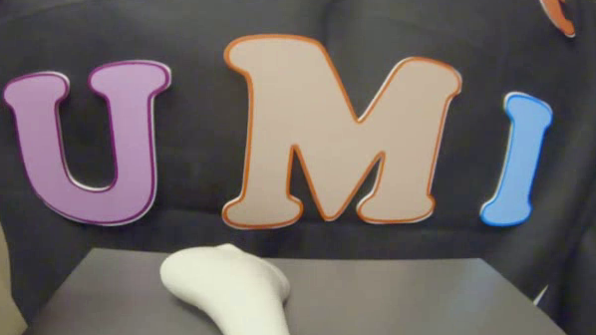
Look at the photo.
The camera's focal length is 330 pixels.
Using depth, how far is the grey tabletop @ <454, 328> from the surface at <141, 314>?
11.5 inches
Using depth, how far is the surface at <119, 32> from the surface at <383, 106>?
15.3 inches
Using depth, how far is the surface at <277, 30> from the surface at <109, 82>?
9.5 inches
